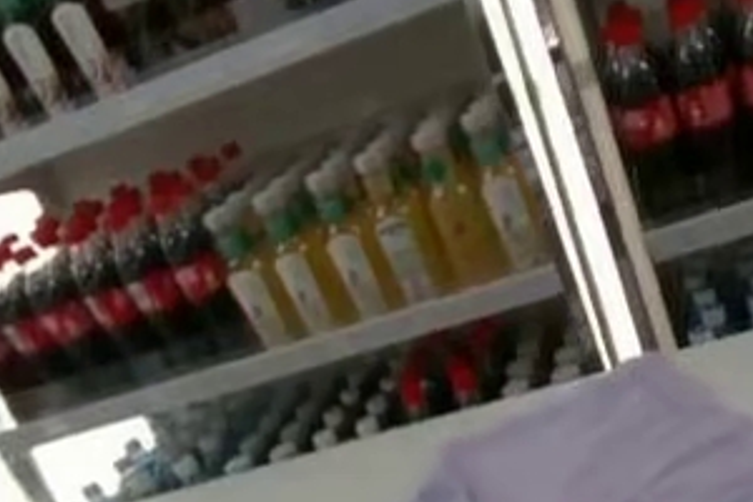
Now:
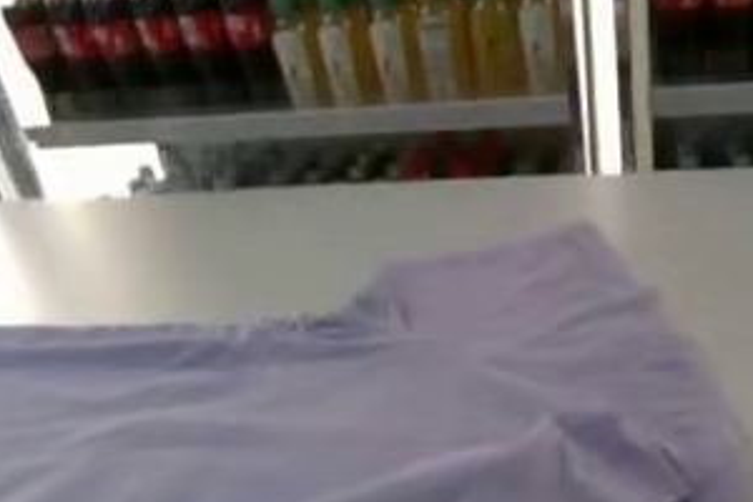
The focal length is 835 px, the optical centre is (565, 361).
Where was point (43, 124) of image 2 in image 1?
[10, 427]
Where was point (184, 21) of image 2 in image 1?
[134, 287]
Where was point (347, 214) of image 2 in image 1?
[312, 496]
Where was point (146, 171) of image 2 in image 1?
[133, 446]
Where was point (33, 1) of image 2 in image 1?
out of view
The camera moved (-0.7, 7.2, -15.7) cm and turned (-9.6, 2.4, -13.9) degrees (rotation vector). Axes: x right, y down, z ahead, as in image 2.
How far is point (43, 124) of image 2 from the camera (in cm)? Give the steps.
Match in image 1: (10, 427)
Lens distortion: small
With the camera's turn undone = (10, 427) rotated by (9.6, -2.4, 13.9) degrees = (-33, 142)
Disparity in x = -33 - 43 = -76 px
Pixels from centre = -33 - 565 = -598 px
Depth = (focal length · move right - pixels from centre · move ahead) / disparity = (835 · (-0.7) - (-598) · (-15.7)) / (-76) = (-584.5 - 9388.6) / (-76) = -9973.1 / (-76) = 131.2 cm
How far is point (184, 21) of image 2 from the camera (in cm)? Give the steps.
Match in image 1: (134, 287)
Lens distortion: small
With the camera's turn undone = (134, 287) rotated by (9.6, -2.4, 13.9) degrees = (120, 26)
Disparity in x = 120 - 184 = -64 px
Pixels from centre = 120 - 565 = -445 px
Depth = (focal length · move right - pixels from centre · move ahead) / disparity = (835 · (-0.7) - (-445) · (-15.7)) / (-64) = (-584.5 - 6986.5) / (-64) = -7571 / (-64) = 118.3 cm
